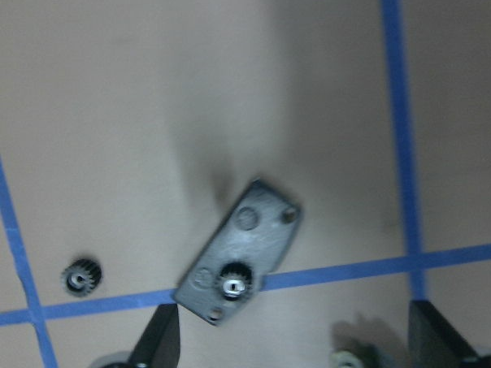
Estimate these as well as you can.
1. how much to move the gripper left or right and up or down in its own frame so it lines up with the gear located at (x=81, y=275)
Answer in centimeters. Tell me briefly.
Go 13.5 centimeters to the left and 2.2 centimeters down.
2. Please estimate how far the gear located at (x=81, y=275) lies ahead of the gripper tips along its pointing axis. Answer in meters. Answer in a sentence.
Ignoring sideways offset, the gear located at (x=81, y=275) is ahead of the fingertips along the gripper's pointing direction by 0.092 meters.
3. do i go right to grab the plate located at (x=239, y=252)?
Nope
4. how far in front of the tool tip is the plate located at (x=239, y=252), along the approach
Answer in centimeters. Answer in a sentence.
Along where the gripper points, the separation between its tips and the plate located at (x=239, y=252) is 8.2 centimeters.
